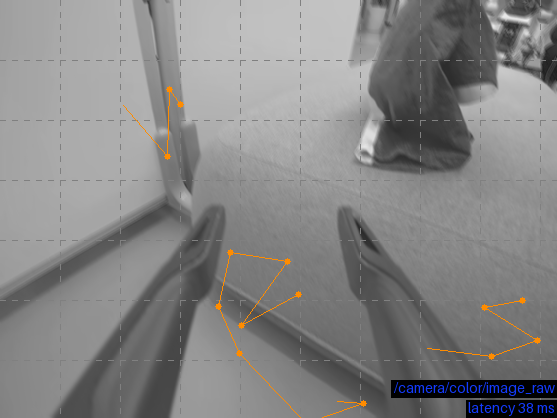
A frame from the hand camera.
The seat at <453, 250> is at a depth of 263 mm.
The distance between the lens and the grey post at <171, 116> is 630 mm.
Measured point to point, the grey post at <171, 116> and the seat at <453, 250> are 596 mm apart.
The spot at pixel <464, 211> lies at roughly 273 mm from the camera.
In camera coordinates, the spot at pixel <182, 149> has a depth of 695 mm.
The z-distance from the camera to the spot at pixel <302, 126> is 382 mm.
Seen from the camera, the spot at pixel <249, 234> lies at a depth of 372 mm.
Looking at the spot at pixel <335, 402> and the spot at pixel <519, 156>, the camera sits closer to the spot at pixel <519, 156>.
